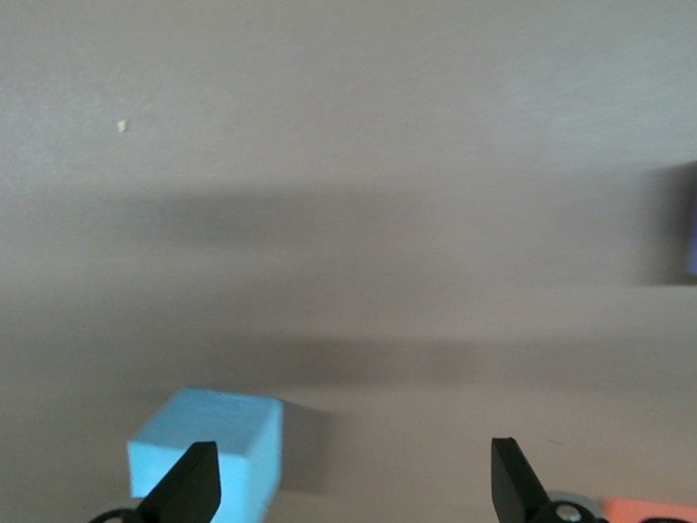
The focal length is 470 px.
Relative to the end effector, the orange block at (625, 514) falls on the right.
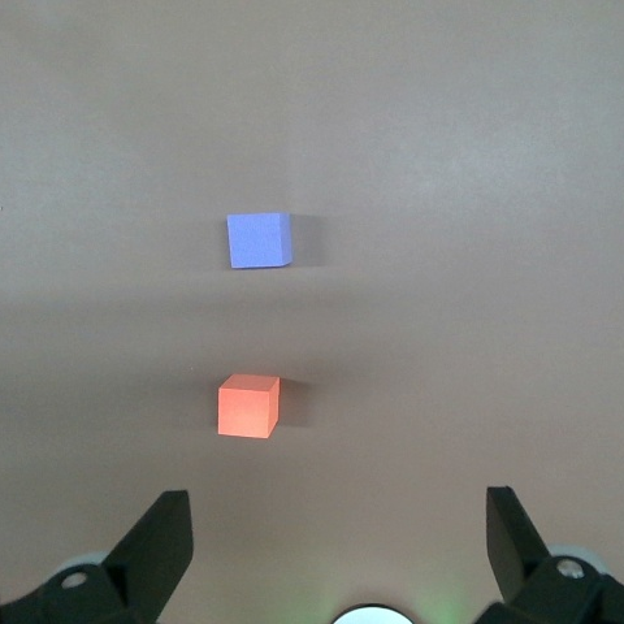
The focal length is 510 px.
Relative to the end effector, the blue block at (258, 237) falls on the left.
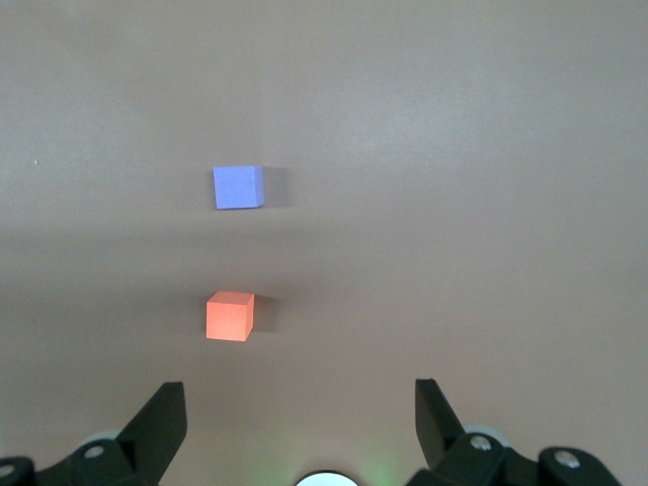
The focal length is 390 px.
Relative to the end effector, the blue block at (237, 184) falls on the left.
